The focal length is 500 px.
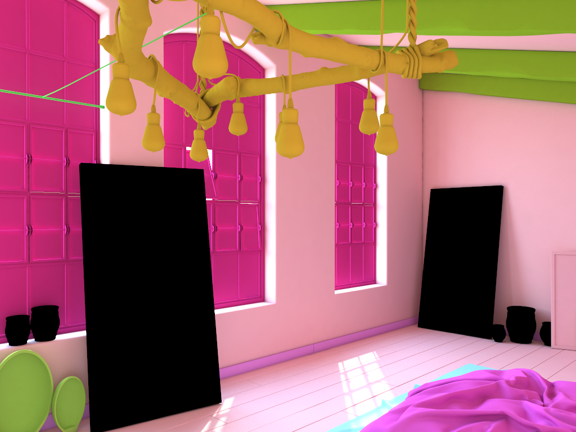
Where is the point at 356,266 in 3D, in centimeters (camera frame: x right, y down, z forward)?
(101, 66, 737)

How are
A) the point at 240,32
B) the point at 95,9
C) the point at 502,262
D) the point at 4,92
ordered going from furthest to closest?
the point at 502,262 > the point at 240,32 > the point at 95,9 > the point at 4,92

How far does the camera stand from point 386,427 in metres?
3.40

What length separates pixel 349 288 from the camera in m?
7.21

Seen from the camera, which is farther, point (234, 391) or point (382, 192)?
point (382, 192)

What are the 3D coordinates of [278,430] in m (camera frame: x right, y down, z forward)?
(-0.08, 1.69, 4.04)

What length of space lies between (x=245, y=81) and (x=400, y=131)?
18.1 feet

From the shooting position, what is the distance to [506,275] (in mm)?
7320

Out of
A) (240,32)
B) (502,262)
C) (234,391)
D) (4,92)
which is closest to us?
(4,92)

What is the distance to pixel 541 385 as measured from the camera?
12.9 feet

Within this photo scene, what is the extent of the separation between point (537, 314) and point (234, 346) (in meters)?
4.38

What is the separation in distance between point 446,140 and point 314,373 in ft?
14.7

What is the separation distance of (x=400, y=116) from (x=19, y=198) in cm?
559

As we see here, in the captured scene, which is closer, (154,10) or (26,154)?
(26,154)

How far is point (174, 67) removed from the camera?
5.17 meters

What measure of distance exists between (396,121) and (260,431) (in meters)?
5.26

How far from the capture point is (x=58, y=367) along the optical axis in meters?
4.15

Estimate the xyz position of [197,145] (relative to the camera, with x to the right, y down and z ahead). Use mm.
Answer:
(-492, -416, 2720)

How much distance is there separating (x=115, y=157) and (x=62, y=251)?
3.11 feet

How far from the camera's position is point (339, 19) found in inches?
189

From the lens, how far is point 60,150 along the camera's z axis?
4.36 metres

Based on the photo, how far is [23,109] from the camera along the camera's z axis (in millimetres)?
4153

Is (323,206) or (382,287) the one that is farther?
(382,287)
